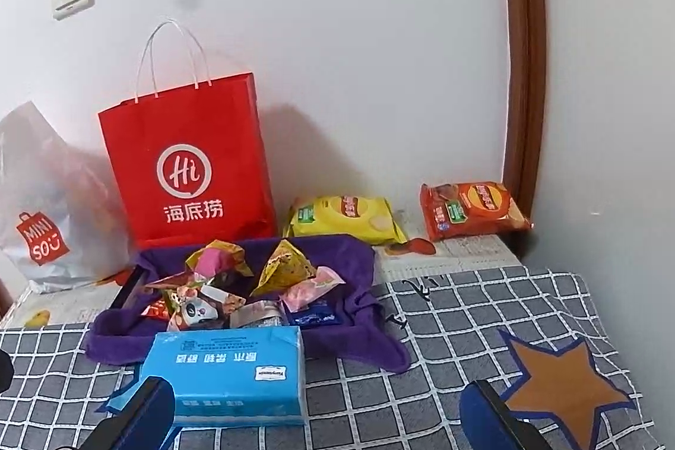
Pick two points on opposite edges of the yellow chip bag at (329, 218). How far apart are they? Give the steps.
True size ≈ 17.1 cm
Edges: (289, 215), (396, 223)
Apparent size = sqrt((396 - 289)^2 + (223 - 215)^2) = 107 px
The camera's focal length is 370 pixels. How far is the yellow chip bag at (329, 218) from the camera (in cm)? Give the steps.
Depth = focal length * true size / apparent size = 370 * 17.1 / 107 = 59.1 cm
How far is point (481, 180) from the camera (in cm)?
66.0
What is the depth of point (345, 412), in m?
0.332
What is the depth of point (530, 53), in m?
0.477
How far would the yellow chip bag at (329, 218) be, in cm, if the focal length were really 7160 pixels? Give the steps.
Depth = focal length * true size / apparent size = 7160 * 17.1 / 107 = 1144.3 cm
